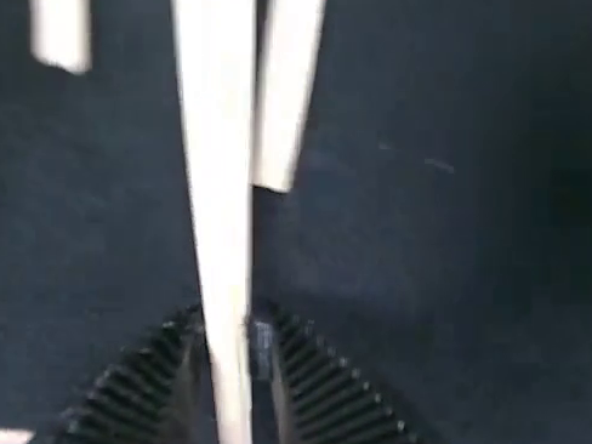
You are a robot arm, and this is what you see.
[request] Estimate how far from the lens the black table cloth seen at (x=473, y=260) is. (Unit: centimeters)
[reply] Approx. 12.6cm
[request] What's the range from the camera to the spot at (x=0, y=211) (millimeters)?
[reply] Approx. 117mm
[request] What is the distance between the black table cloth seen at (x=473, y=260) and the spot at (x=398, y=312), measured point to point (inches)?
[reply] Approx. 0.8in
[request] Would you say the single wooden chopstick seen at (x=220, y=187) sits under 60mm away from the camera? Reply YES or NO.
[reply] NO
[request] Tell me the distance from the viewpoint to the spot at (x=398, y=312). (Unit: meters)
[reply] Approx. 0.132m
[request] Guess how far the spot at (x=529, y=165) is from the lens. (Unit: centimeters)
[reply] Approx. 11.8cm
